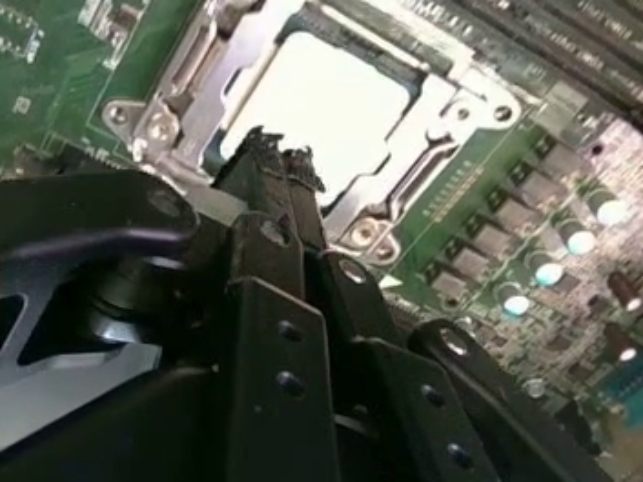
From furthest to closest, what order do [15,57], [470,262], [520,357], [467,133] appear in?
[520,357], [470,262], [467,133], [15,57]

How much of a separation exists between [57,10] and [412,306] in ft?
0.480

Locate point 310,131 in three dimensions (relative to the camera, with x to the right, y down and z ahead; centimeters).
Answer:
(-0.3, -3.0, 20.2)

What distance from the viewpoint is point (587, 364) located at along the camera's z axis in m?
0.271

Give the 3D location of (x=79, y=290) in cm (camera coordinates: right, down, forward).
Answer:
(-3.5, 0.7, 10.2)

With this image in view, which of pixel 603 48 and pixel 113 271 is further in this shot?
pixel 603 48

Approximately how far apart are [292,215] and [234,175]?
0.022 metres

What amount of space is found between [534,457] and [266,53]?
12.4 centimetres

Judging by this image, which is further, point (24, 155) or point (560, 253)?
point (560, 253)

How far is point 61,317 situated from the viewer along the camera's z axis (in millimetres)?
101

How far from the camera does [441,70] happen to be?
7.96 inches

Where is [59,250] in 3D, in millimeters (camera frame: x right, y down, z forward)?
(-33, 1, 88)

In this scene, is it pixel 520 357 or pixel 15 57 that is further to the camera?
pixel 520 357

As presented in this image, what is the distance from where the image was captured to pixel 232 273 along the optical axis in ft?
0.346

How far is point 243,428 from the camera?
72 millimetres

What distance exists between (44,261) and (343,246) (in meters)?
0.148

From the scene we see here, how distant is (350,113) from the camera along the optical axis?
0.200 meters

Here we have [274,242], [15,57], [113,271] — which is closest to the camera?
[113,271]

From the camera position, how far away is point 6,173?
0.209 meters

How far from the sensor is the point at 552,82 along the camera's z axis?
20.9 cm

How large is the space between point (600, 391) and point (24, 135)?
21.9 cm

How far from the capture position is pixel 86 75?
19.5cm
